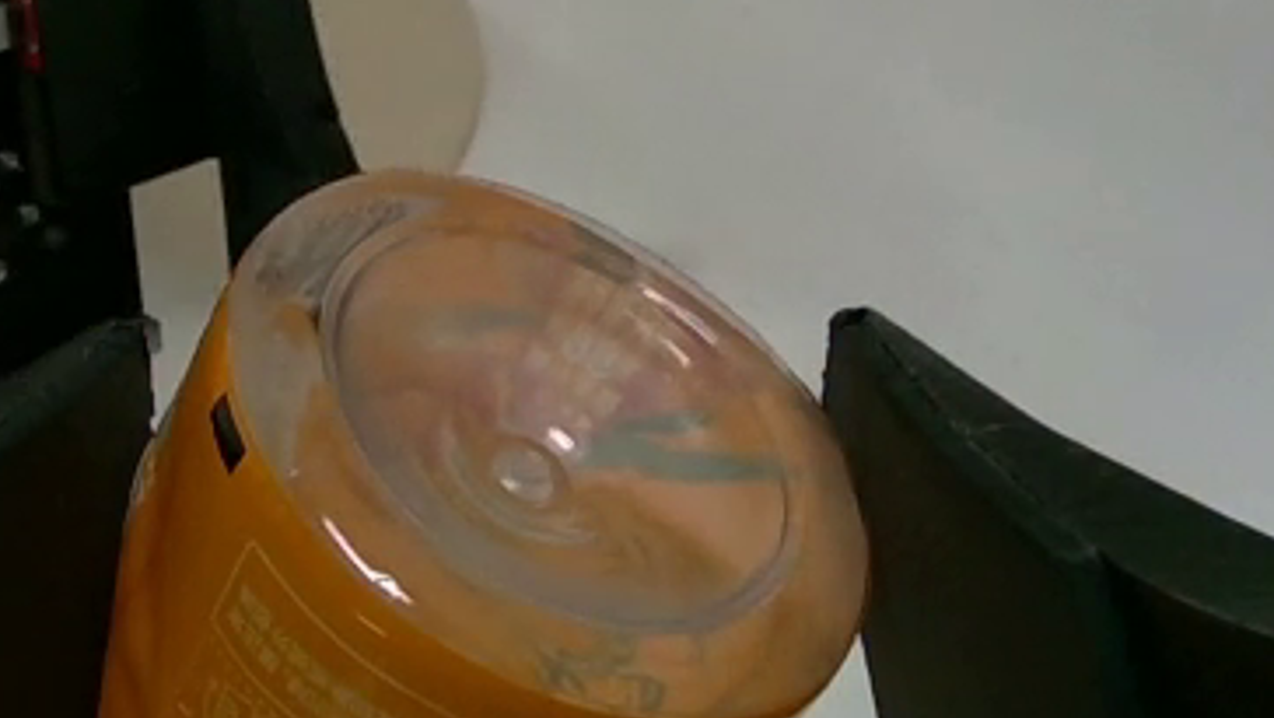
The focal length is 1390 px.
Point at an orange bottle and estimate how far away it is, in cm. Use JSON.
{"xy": [502, 562], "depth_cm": 10.7}
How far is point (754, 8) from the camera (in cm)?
63.0
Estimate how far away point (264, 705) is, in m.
0.108
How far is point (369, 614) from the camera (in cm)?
10.0
